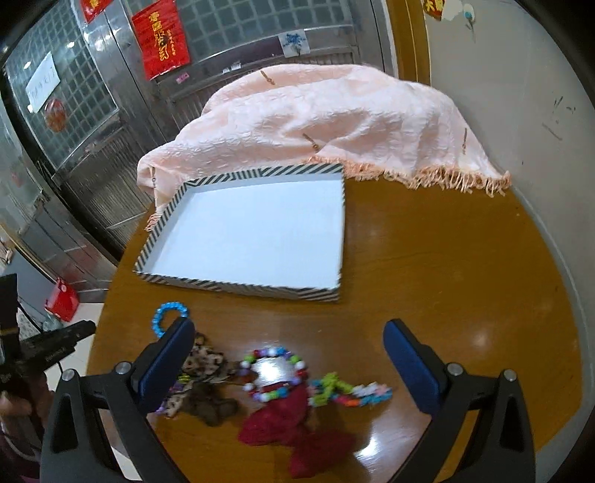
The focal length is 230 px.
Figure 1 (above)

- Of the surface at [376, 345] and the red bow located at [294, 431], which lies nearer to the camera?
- The red bow located at [294, 431].
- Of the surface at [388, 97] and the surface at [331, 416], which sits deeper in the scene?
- The surface at [388, 97].
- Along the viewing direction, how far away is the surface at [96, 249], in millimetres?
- 1079 millimetres.
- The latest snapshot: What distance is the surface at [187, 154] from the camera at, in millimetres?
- 423 millimetres.
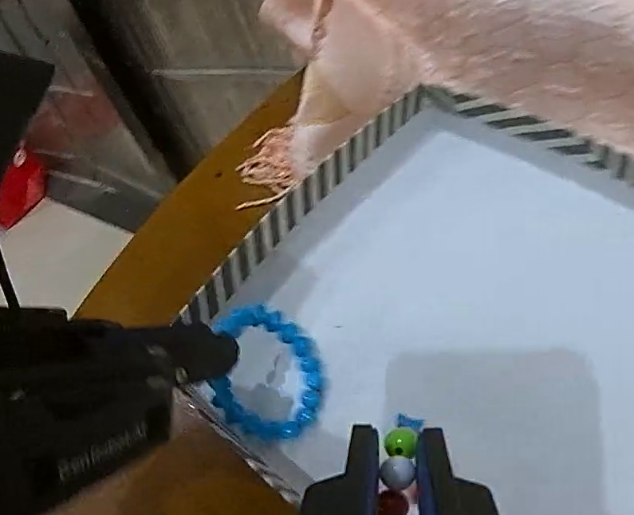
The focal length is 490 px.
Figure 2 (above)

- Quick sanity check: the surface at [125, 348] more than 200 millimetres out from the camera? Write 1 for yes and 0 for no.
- 0
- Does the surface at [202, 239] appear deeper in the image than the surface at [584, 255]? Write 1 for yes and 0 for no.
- 1
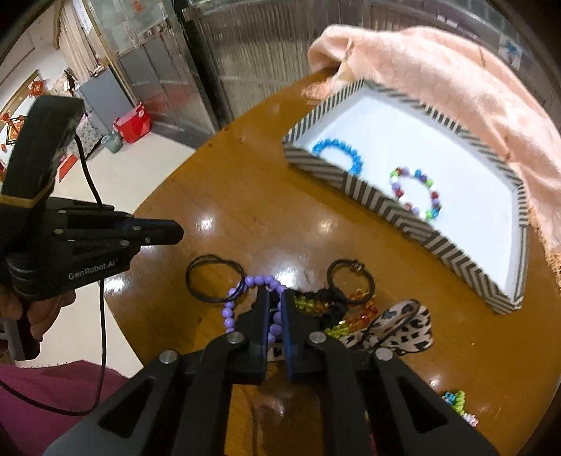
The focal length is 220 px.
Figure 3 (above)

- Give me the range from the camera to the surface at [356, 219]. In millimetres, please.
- 204 millimetres.
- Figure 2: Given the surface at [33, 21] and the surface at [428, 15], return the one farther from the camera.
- The surface at [33, 21].
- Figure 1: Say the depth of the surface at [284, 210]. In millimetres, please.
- 362 millimetres.
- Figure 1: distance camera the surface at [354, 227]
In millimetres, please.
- 315 millimetres.
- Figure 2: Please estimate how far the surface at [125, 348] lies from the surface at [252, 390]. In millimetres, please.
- 89 millimetres.
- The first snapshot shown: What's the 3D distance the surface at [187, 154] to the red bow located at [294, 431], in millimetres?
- 511 millimetres.
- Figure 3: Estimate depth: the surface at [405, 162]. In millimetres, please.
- 220 millimetres.
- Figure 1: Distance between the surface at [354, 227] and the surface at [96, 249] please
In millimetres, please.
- 1526 millimetres.
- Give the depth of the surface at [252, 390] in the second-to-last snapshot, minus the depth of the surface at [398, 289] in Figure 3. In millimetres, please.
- 68 millimetres.
